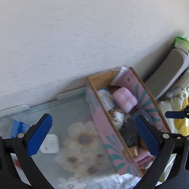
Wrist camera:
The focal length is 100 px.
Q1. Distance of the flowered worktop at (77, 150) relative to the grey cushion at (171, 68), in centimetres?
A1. 50.1 centimetres.

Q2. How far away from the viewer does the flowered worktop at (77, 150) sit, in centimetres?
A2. 26.2 centimetres.

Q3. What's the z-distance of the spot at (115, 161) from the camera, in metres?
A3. 0.242 metres.

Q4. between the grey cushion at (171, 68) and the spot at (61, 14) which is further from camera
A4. The grey cushion at (171, 68).

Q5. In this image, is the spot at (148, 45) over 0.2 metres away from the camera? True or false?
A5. True.

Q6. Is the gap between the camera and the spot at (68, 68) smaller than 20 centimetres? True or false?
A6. False.

